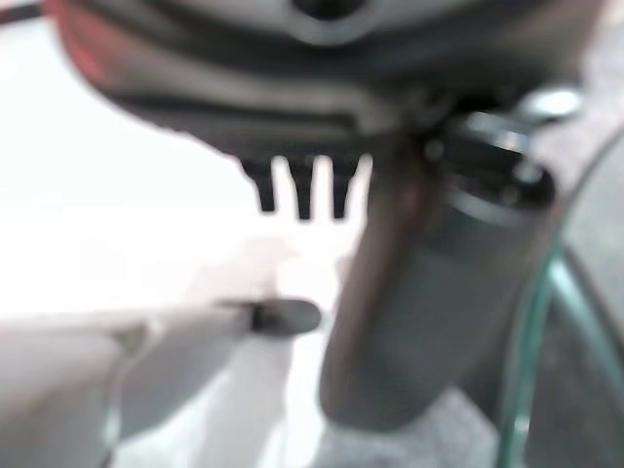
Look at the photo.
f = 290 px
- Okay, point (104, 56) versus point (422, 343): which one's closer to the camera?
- point (104, 56)
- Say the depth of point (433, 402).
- ~0.073m
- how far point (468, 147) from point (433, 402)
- ~0.060m
